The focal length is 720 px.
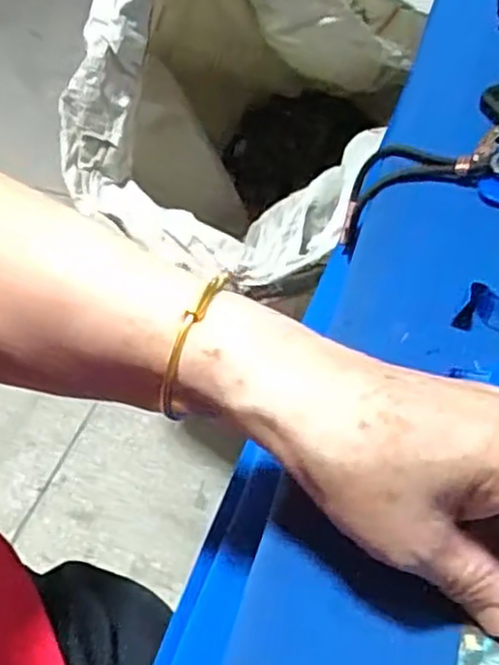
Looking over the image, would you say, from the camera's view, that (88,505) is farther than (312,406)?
Yes

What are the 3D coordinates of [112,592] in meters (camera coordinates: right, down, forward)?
(-0.087, 0.166, 0.439)

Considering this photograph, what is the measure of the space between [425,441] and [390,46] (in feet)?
2.55

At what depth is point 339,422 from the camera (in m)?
0.24

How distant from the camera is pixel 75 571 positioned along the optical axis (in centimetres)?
46.8

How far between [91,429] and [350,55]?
0.73m

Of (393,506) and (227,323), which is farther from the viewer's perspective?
(227,323)

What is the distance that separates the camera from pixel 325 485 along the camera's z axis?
0.804 ft

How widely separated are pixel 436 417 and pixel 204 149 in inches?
36.06

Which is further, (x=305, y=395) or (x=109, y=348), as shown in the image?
(x=109, y=348)

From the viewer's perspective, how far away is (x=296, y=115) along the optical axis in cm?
148.5

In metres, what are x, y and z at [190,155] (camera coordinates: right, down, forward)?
(-0.086, -0.254, 1.076)

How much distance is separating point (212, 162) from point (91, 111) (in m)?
0.30

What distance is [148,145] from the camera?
1.06 m

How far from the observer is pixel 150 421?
123.3cm

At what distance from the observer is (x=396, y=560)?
0.25m

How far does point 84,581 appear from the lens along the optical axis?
0.45 metres

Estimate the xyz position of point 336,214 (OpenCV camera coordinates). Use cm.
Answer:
(8.5, -11.4, 72.1)

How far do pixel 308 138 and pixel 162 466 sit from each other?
2.388 feet

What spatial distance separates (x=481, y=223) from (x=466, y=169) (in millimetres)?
36

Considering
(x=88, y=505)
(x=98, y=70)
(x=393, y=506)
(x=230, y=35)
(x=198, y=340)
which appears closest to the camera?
(x=393, y=506)

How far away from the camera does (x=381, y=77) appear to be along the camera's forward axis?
1011 millimetres

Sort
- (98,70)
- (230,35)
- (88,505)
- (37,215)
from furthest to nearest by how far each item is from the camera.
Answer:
(88,505)
(230,35)
(98,70)
(37,215)
